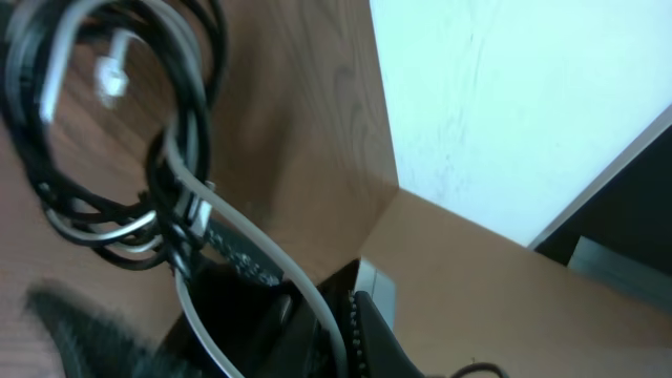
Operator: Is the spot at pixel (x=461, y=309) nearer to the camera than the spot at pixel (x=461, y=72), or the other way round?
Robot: the spot at pixel (x=461, y=72)
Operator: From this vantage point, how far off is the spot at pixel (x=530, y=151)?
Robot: 0.520 m
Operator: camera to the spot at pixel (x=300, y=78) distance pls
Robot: 0.409 m
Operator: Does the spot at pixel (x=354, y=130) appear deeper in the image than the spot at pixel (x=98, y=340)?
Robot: yep
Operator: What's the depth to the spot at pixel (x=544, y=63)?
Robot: 0.381 m
